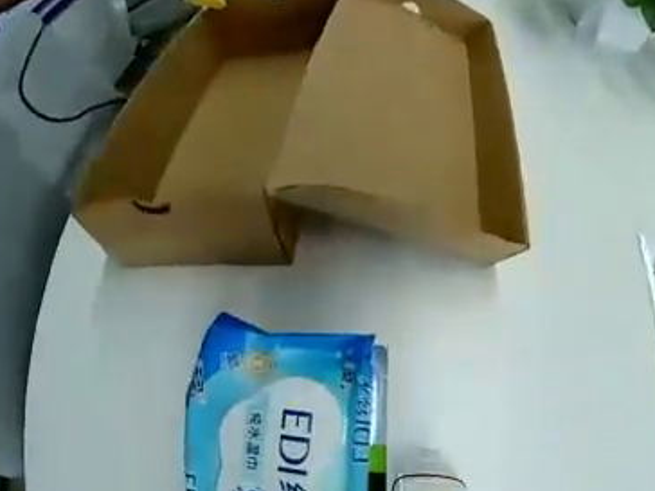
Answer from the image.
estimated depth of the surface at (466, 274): 0.262m
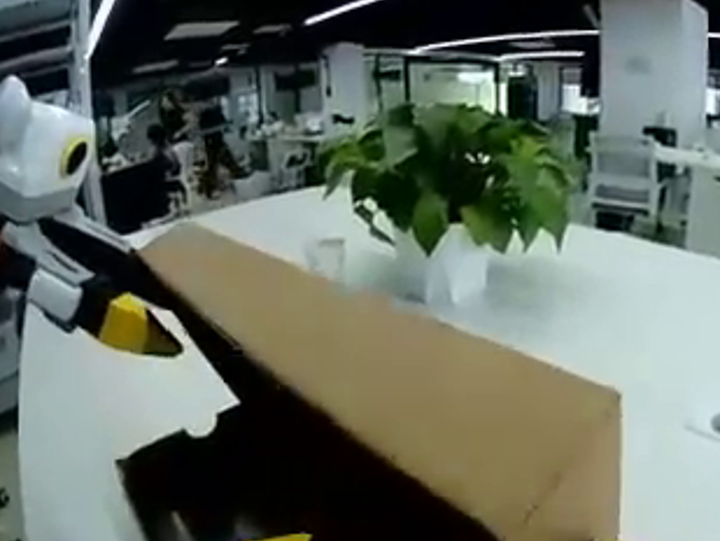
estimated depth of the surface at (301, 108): 6.589m
